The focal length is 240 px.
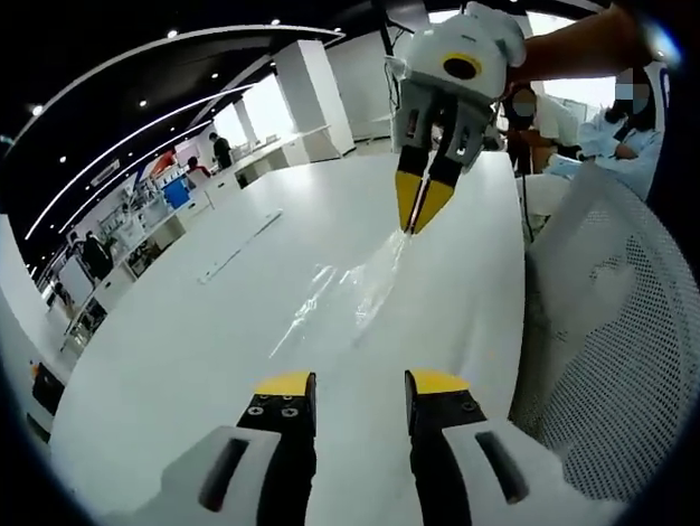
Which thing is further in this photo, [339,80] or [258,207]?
[339,80]

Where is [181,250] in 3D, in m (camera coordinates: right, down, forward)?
(-0.677, -0.052, 0.774)

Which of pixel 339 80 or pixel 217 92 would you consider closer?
pixel 339 80

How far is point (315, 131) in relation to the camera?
3337 millimetres

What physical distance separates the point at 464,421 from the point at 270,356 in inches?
10.40

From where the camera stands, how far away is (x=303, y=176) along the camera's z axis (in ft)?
3.098

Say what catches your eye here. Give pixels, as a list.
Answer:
- clear zip bag (350, 293)

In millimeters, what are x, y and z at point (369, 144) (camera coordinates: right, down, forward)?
(353, -2225, 4065)

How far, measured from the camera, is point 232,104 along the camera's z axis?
14.439 ft

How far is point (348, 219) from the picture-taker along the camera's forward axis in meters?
0.497

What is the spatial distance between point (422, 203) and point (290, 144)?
3499 millimetres

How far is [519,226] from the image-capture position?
1.049 ft

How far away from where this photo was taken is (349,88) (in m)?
3.669

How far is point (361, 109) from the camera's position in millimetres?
3877

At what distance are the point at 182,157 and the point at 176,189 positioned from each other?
4189mm

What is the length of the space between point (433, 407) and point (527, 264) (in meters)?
0.298

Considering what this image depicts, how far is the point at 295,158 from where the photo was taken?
3244 mm

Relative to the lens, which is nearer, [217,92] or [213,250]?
[213,250]
